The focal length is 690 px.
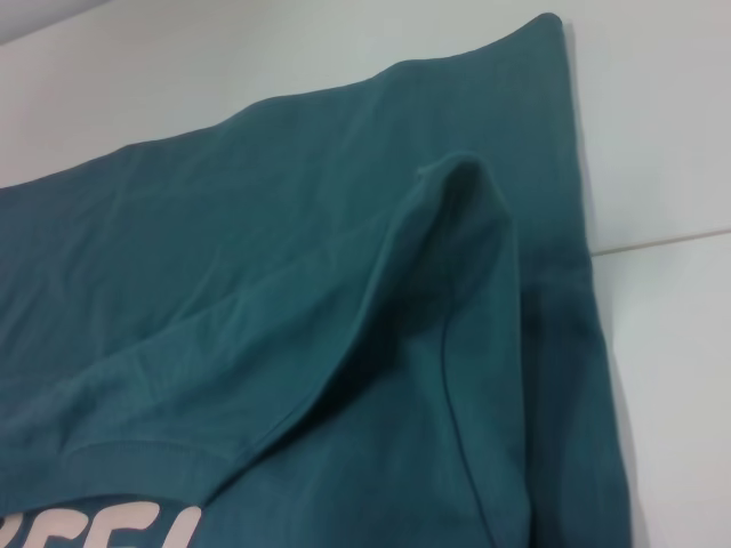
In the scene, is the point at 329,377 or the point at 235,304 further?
the point at 235,304

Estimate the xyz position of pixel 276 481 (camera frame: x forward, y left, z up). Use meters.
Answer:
(0.298, 0.041, -0.087)

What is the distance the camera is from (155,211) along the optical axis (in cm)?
50.0

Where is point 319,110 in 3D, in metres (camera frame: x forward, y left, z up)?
(0.507, 0.039, 0.122)

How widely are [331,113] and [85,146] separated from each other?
0.269m

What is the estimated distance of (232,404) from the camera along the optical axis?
13.37 inches

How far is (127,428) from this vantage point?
1.167 feet

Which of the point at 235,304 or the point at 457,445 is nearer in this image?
the point at 457,445

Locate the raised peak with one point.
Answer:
(457, 194)

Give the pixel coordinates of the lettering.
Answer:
(104, 531)

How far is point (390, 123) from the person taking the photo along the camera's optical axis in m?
0.460

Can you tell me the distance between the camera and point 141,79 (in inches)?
27.43

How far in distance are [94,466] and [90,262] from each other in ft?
0.604

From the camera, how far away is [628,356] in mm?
281

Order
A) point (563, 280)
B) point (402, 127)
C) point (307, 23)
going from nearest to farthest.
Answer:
point (563, 280) < point (402, 127) < point (307, 23)

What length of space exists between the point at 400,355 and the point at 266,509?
0.087m

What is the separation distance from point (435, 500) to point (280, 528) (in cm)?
6.6

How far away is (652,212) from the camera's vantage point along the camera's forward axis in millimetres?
325

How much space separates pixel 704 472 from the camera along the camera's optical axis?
0.241 meters
